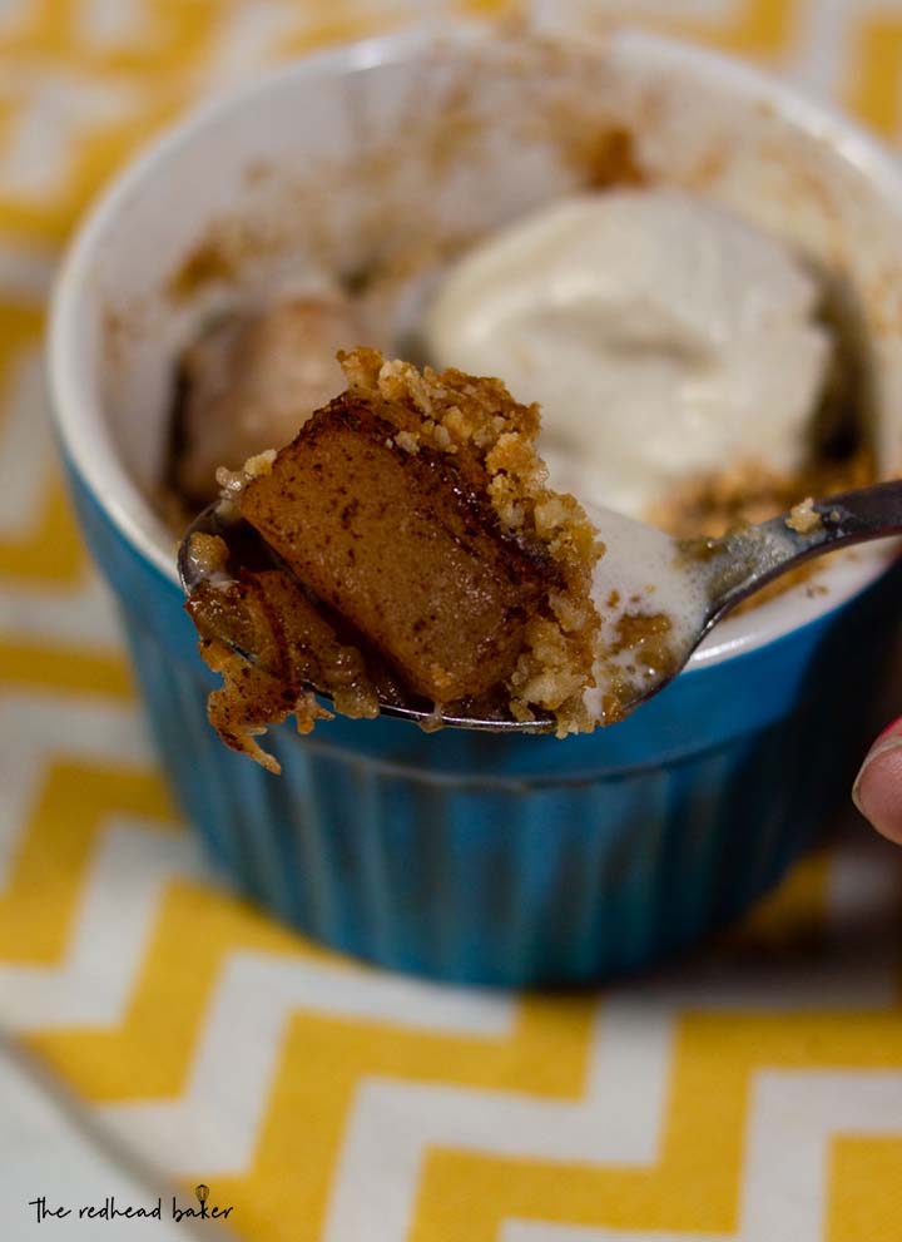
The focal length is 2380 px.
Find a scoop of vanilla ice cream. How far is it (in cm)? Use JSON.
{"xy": [640, 339], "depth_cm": 27.4}
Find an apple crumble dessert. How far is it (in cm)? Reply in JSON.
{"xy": [402, 563], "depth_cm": 20.7}
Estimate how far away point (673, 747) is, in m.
0.234
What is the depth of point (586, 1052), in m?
0.263
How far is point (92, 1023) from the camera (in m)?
0.264
